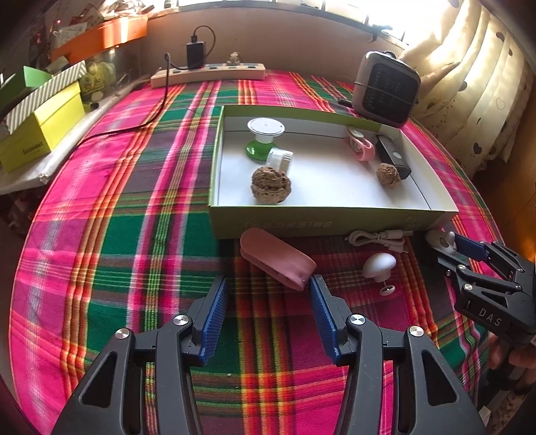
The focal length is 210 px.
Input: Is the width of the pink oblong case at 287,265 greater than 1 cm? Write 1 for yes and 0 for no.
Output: 1
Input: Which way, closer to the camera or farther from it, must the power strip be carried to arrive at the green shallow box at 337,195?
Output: closer
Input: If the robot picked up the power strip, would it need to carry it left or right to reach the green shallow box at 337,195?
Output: right
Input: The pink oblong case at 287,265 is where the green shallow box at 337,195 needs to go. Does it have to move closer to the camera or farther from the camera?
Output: closer
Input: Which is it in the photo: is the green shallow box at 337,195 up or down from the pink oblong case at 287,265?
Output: up
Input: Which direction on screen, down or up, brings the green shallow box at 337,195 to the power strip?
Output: up
